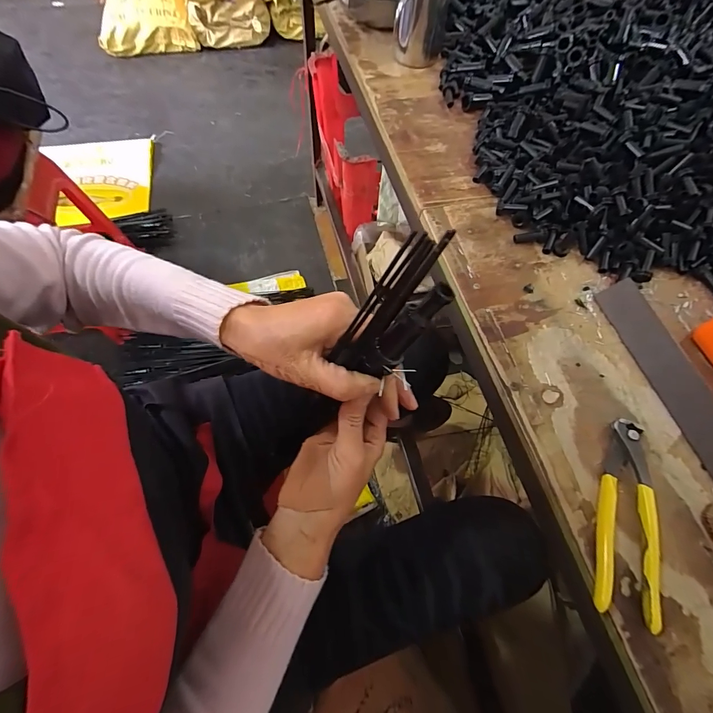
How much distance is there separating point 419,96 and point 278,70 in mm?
1645

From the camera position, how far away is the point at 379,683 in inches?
24.27

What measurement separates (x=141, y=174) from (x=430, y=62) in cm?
132.0

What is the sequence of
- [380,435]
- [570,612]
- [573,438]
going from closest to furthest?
[380,435] → [573,438] → [570,612]

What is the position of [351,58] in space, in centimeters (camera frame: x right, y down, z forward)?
(-0.8, -51.6, 63.6)

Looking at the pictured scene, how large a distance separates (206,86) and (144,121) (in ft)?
1.160

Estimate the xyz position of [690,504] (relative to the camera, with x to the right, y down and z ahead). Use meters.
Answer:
(0.300, 0.133, 0.330)

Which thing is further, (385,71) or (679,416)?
(385,71)

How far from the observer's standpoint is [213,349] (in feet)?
3.543

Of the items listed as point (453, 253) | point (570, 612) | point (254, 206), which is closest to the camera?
point (453, 253)

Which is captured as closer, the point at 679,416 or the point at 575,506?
the point at 575,506

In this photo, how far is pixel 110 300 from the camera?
0.330 meters

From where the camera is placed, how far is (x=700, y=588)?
301 millimetres

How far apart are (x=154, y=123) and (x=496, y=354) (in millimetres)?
1888

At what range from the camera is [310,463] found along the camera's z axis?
0.307 meters

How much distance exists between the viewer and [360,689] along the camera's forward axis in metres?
0.630

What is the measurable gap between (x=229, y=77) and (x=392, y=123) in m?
1.750

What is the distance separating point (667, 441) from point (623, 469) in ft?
0.195

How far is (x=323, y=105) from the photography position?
106.6 cm

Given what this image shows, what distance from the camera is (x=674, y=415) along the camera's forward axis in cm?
36.5

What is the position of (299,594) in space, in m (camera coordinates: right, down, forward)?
(-0.042, 0.177, 0.274)

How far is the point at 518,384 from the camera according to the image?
37.6cm

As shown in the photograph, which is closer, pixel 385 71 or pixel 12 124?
pixel 385 71
